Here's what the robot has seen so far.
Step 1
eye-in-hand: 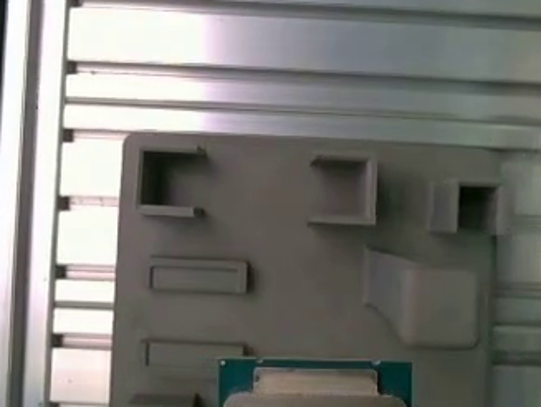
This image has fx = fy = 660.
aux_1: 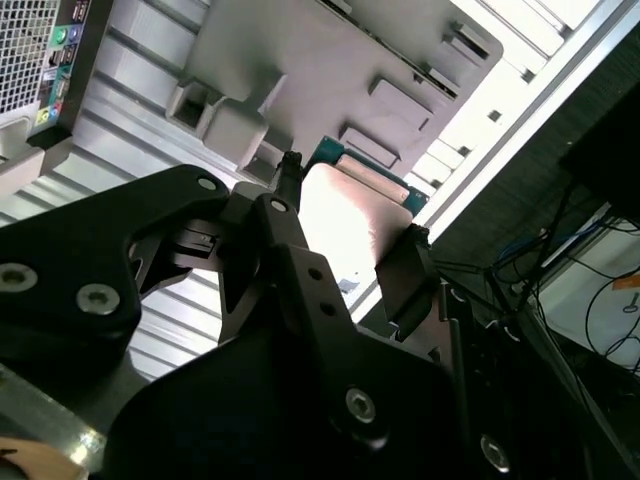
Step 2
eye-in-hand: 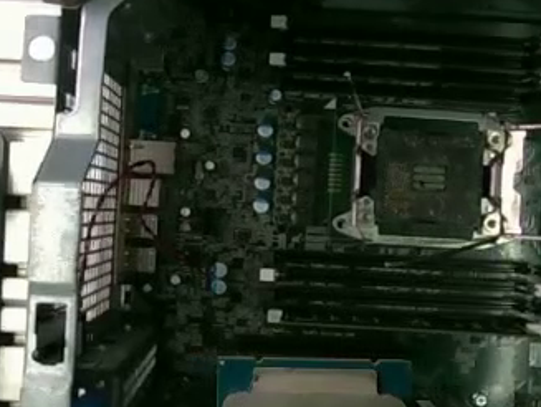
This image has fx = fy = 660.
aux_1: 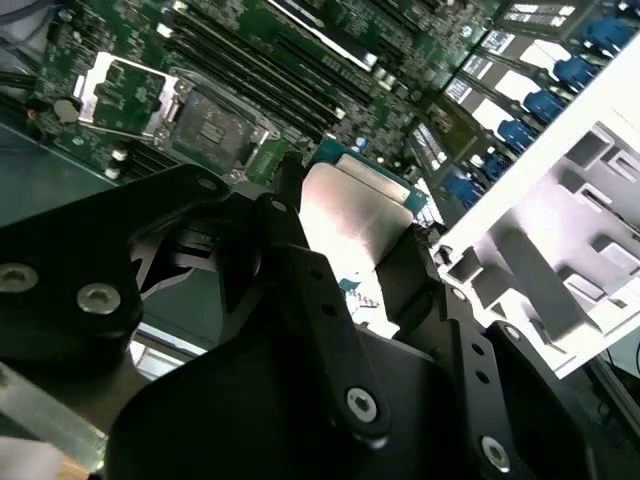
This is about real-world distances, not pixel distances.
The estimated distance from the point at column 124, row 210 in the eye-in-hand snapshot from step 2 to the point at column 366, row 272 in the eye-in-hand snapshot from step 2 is 0.13 metres.
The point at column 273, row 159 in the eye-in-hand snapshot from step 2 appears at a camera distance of 0.36 metres.
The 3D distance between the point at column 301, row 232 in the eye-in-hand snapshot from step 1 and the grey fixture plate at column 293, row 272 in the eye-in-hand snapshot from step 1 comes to 0.02 metres.
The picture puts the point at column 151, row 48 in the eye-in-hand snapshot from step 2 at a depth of 0.33 metres.
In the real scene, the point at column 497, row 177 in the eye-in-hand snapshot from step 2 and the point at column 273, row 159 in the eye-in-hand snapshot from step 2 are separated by 0.12 metres, point to point.
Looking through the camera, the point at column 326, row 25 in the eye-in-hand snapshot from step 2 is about 0.36 metres away.
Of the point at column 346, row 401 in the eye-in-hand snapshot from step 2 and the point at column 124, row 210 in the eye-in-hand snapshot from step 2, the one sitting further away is the point at column 124, row 210 in the eye-in-hand snapshot from step 2.
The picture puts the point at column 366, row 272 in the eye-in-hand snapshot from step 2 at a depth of 0.36 metres.
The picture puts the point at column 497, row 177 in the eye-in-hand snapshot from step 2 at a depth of 0.36 metres.
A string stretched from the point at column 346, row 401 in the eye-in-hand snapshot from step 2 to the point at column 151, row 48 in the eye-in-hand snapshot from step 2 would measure 0.23 metres.
